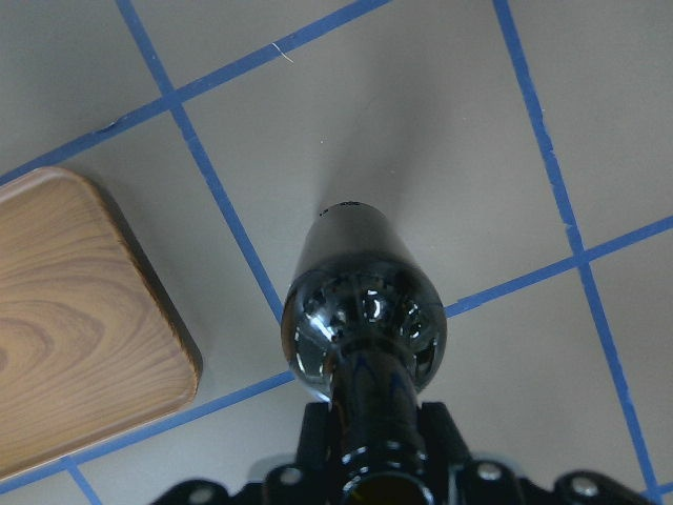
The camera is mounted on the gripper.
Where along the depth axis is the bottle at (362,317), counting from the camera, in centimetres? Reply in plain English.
The distance from the camera to the bottle at (362,317) is 19.0 cm.
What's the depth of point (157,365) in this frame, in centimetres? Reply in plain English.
From the viewpoint of this photo, point (157,365) is 41.7 cm away.
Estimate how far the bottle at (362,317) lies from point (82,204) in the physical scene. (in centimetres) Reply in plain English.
Point (82,204) and the bottle at (362,317) sit about 28.8 cm from each other.
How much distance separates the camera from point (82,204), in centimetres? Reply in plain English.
Seen from the camera, point (82,204) lies at a depth of 37.9 cm.
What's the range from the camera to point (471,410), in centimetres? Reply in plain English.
Seen from the camera, point (471,410) lies at a depth of 43.2 cm.
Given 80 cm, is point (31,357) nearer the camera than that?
yes
